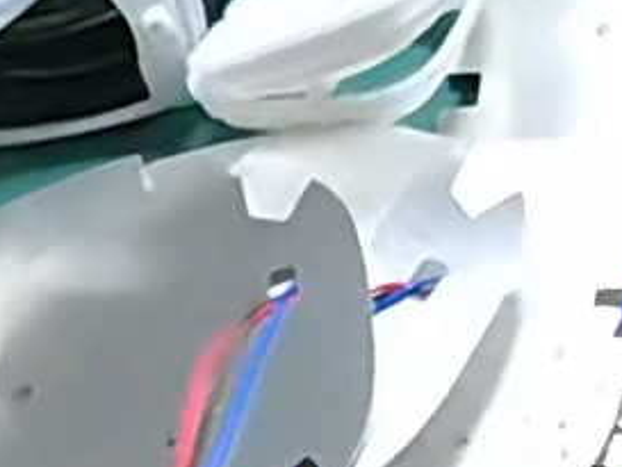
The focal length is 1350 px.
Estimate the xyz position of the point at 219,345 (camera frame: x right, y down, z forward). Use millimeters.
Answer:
(-24, 30, 370)

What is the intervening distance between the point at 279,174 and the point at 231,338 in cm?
6.1

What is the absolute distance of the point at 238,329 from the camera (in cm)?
37.2

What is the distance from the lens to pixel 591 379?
36.8 cm

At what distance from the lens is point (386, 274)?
1.231 feet

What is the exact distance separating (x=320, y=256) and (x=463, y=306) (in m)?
0.05

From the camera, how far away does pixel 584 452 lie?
357mm

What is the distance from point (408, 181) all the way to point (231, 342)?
0.238 feet

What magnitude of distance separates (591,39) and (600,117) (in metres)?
0.04

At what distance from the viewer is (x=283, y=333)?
1.208 feet

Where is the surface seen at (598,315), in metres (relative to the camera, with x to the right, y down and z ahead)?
(0.081, 0.023, 0.379)

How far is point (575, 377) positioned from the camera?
14.54 inches

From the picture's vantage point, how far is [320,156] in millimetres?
409

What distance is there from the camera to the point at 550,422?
0.36 m

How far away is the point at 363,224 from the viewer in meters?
0.39

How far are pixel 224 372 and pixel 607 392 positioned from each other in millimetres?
103

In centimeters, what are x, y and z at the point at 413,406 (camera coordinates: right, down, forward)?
(2.6, 4.4, 34.5)
